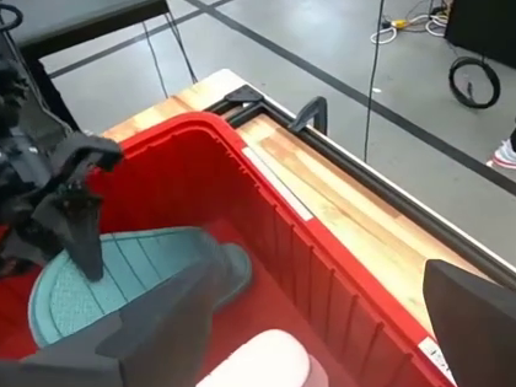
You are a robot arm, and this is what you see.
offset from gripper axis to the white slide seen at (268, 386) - 3.0 cm left, then 24.9 cm down
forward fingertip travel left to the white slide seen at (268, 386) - 20.3 cm
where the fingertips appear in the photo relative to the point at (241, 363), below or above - above
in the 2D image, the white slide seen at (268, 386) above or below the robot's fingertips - below
